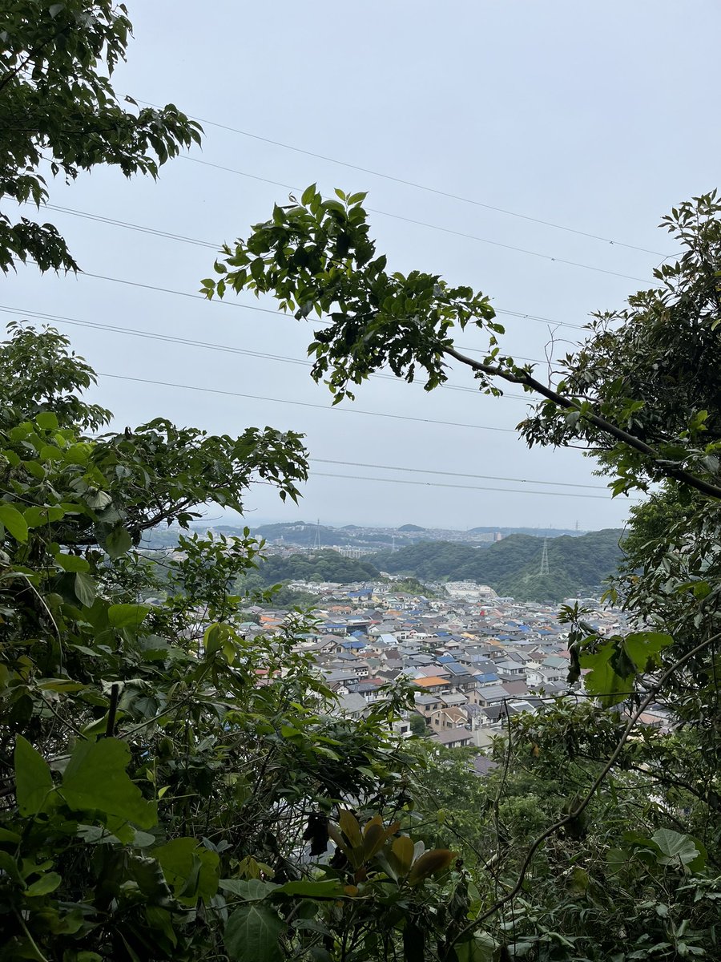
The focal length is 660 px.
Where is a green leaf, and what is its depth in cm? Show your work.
Location: (106, 783)
Endpoints: (73, 752), (152, 826)
Size in pixels = √((152 − 73)² + (826 − 752)²) = 108 px
Real size ≈ 15.0 cm
Distance = focal length × real size ÷ size in pixels = 660 × 15.0 ÷ 108 = 91.7 cm
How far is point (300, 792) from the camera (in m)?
1.255
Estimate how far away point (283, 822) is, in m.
1.277
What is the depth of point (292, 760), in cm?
127.8
